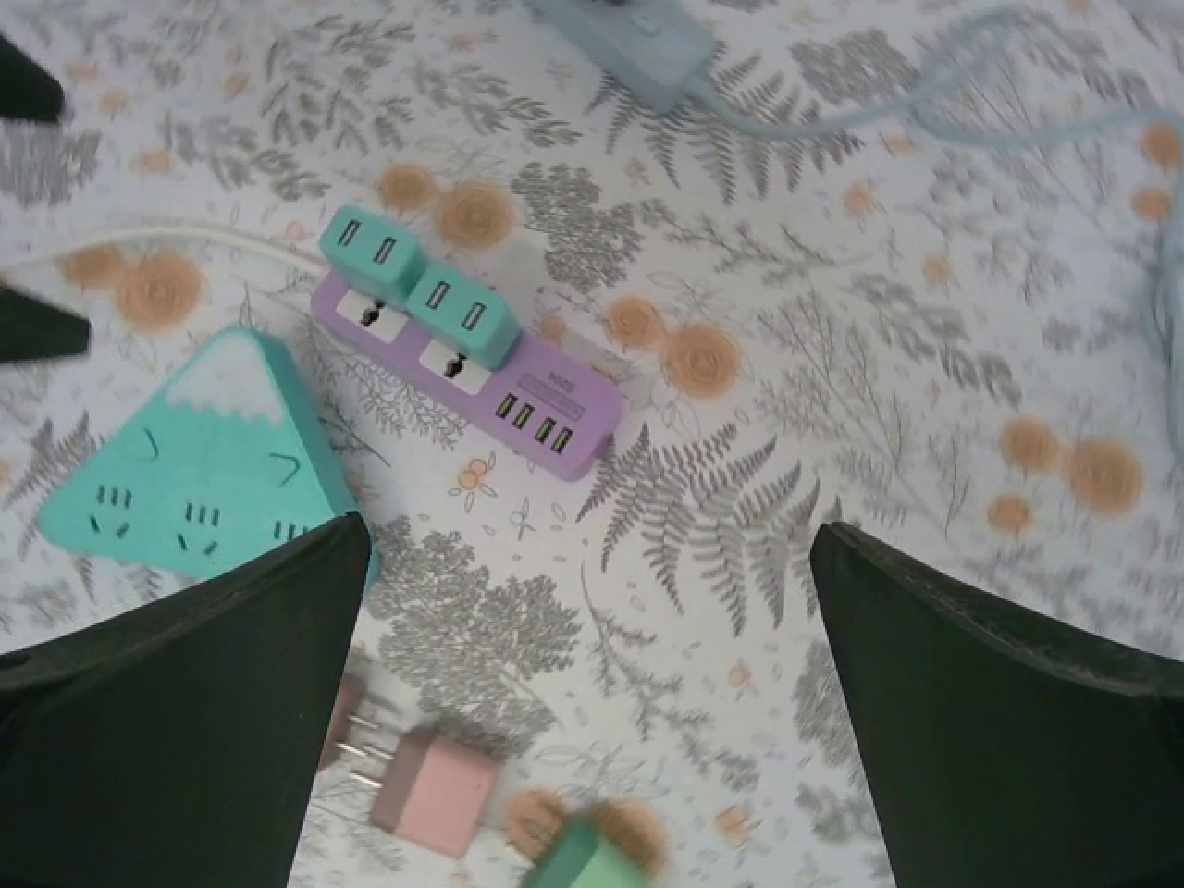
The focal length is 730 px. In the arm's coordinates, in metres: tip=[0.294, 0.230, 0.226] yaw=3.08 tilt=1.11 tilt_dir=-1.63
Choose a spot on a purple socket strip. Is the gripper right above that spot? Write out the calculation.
Purple socket strip: pixel (544, 406)
Where the gripper would land: (589, 583)
Gap right in the picture ≈ -0.022 m
Gap up in the picture ≈ 0.082 m
Picture right, in the arm's axes = (cos(yaw), sin(yaw)) = (cos(3.08), sin(3.08)) = (-0.998, 0.062)
Picture up, in the arm's axes = (-sin(yaw), cos(yaw)) = (-0.062, -0.998)
Move = gap right · picture right + gap up · picture up = -0.022 · (-0.998, 0.062) + 0.082 · (-0.062, -0.998) = (0.017, -0.083) m
Goal = tip + move = (0.294, 0.230) + (0.017, -0.083) = (0.311, 0.147) m
Length of the move = √(0.017² + (-0.083)²) = 0.085 m
Lined up (within 0.02 m)? 0.085 ≥ 0.02, so no
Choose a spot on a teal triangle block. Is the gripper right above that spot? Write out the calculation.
Teal triangle block: pixel (224, 470)
Where the gripper would land: (589, 583)
Gap right in the picture ≈ -0.166 m
Gap up in the picture ≈ 0.047 m
Picture right, in the arm's axes = (cos(yaw), sin(yaw)) = (cos(3.08), sin(3.08)) = (-0.998, 0.062)
Picture up, in the arm's axes = (-sin(yaw), cos(yaw)) = (-0.062, -0.998)
Move = gap right · picture right + gap up · picture up = -0.166 · (-0.998, 0.062) + 0.047 · (-0.062, -0.998) = (0.163, -0.057) m
Goal = tip + move = (0.294, 0.230) + (0.163, -0.057) = (0.457, 0.173) m
Length of the move = √(0.163² + (-0.057)²) = 0.173 m
Lined up (within 0.02 m)? 0.173 ≥ 0.02, so no
